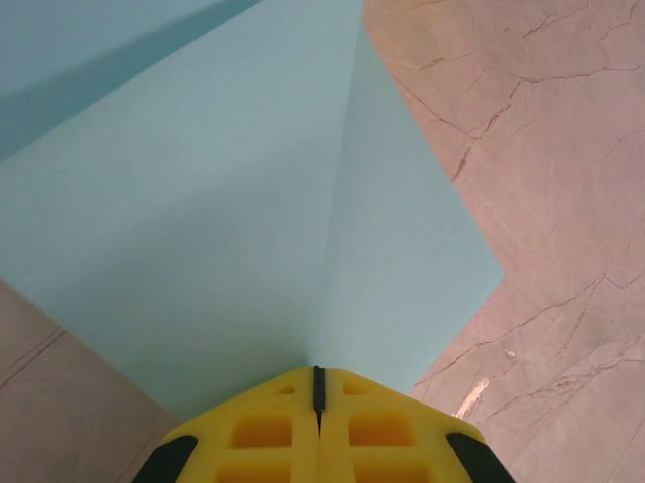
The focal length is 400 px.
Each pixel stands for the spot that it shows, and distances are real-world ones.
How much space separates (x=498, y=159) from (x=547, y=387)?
8.3 cm

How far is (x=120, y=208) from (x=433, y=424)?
0.228 feet

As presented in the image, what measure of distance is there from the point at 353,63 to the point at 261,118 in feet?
0.104

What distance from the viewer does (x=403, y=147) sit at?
4.40 inches

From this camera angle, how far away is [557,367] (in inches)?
5.63

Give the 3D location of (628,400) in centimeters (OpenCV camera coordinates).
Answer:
(13.1, 6.7, 16.5)

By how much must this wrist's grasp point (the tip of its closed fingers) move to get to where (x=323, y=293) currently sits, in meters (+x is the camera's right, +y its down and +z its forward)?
(0.001, -0.023, 0.006)

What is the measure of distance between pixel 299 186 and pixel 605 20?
6.52 inches

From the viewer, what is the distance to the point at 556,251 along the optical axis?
0.475ft

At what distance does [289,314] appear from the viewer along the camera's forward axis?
0.309ft

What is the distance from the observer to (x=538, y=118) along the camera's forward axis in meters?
0.142

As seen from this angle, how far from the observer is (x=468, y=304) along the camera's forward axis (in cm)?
12.2

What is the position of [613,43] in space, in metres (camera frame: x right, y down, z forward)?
(0.128, -0.086, 0.169)

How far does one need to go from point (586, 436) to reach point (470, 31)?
0.505ft

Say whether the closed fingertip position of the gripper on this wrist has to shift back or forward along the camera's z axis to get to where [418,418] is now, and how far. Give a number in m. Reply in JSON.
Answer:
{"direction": "back", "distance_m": 0.026}

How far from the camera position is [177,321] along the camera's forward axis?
0.269 feet

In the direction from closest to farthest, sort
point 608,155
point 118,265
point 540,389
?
point 118,265 < point 540,389 < point 608,155

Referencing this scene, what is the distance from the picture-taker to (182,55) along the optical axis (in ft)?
0.275

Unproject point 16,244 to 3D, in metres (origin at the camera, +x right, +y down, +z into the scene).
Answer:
(-0.053, 0.000, 0.069)

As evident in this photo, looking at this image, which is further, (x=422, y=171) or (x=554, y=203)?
(x=554, y=203)

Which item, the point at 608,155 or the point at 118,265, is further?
the point at 608,155

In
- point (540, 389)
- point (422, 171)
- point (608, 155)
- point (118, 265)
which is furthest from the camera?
point (608, 155)

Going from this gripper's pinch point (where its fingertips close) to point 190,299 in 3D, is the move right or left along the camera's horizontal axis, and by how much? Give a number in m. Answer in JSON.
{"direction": "left", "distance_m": 0.027}

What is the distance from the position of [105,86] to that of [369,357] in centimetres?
8.7

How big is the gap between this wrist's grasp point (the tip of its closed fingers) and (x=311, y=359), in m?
0.008

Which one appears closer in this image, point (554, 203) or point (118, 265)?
point (118, 265)

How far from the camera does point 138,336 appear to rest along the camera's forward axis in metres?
0.078
